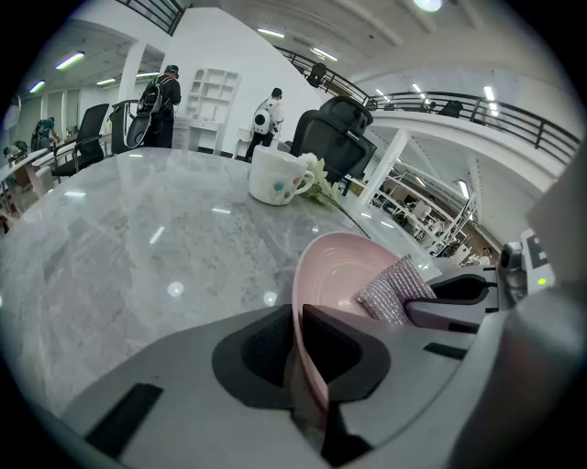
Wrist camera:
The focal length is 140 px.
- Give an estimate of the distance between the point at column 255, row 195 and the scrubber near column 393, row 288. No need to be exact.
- 0.26 metres
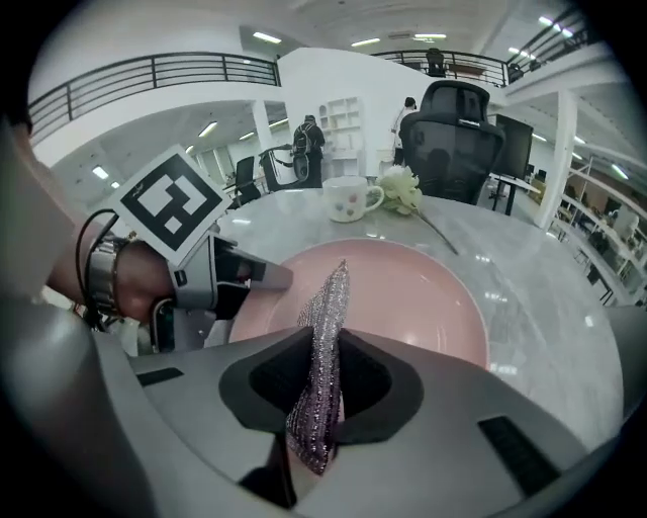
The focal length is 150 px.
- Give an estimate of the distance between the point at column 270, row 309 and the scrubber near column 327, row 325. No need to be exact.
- 0.11 metres
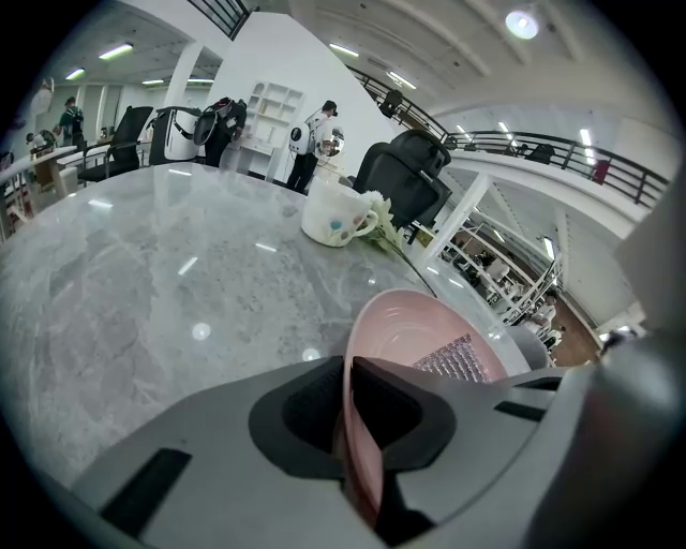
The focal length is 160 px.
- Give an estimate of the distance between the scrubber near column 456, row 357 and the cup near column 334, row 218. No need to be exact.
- 0.22 metres
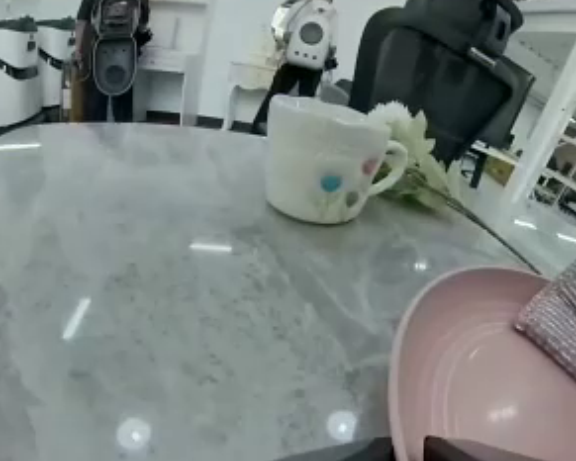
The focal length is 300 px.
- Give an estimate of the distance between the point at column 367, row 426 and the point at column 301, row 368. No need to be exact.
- 0.04 metres
